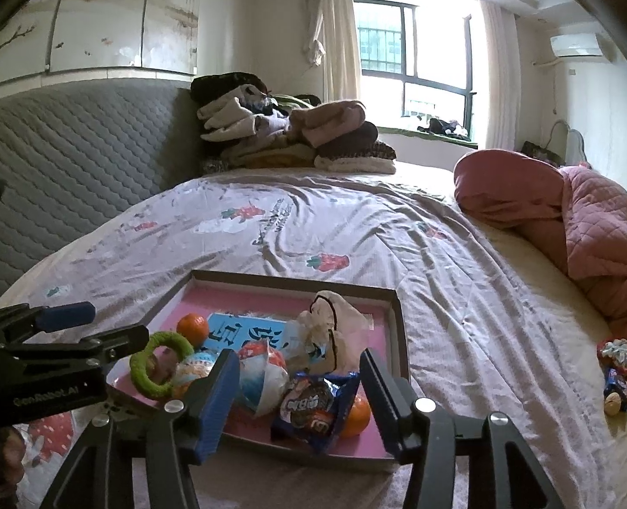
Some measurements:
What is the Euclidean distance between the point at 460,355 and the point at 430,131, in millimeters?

It's about 2952 mm.

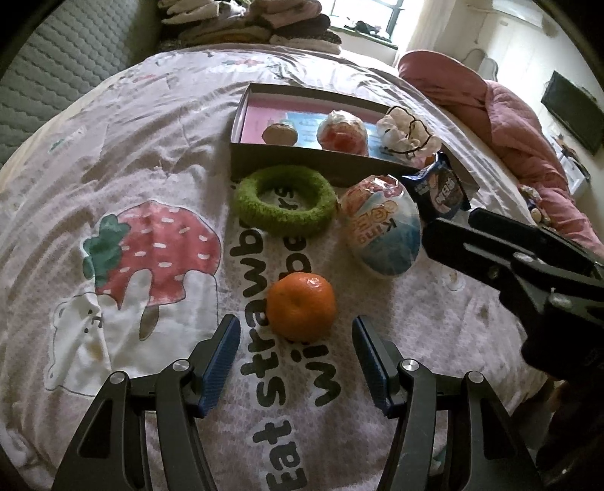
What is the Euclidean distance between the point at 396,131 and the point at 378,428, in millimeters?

It's about 310 mm.

